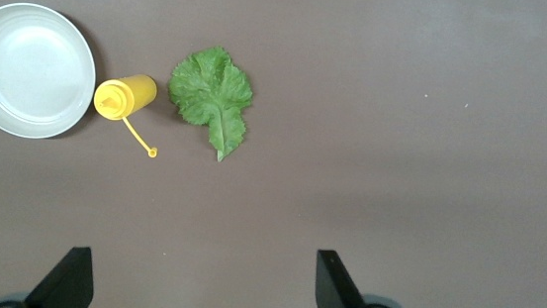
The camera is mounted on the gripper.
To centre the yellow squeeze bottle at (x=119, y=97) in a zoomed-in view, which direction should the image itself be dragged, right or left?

right

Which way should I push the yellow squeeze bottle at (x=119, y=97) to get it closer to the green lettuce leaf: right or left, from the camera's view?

right

